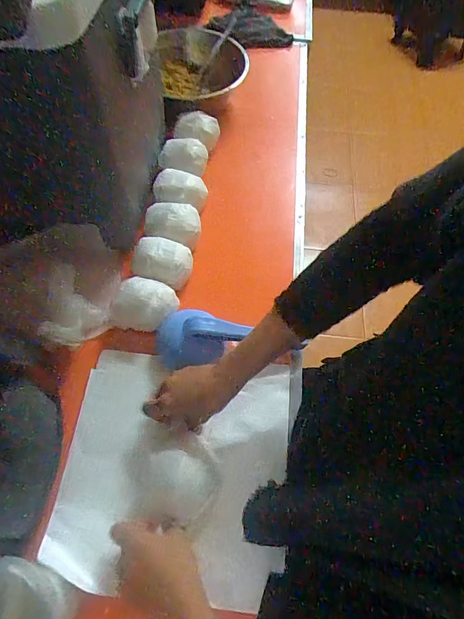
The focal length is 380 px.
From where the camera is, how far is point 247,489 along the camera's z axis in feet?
1.486

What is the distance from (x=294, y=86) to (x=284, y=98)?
0.037 metres

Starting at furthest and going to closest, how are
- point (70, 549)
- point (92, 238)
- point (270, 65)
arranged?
point (270, 65)
point (92, 238)
point (70, 549)

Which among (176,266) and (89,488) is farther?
(176,266)

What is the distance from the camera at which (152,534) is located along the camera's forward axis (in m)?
0.392

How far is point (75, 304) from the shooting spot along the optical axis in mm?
529

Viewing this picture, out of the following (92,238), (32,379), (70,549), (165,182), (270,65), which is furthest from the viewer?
(270,65)

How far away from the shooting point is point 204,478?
0.457 meters

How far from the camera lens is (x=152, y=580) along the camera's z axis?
0.370 meters

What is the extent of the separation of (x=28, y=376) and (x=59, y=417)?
0.213ft

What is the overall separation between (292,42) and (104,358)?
2.792 feet

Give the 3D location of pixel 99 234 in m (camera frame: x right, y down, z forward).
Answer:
(-0.198, -0.112, 0.564)

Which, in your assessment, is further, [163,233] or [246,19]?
[246,19]

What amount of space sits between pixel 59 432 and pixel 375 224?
17.36 inches

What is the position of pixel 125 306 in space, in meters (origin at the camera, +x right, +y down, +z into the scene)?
(-0.150, -0.004, 0.529)

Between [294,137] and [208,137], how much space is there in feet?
1.030

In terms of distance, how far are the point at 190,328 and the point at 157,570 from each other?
26.1 cm

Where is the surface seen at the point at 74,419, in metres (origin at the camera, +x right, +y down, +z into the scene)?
(-0.205, 0.143, 0.490)

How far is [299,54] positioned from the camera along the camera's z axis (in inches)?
34.56

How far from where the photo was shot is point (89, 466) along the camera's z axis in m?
0.460

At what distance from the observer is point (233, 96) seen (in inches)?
30.38

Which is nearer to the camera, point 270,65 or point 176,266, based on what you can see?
point 176,266

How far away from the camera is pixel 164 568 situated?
0.379m
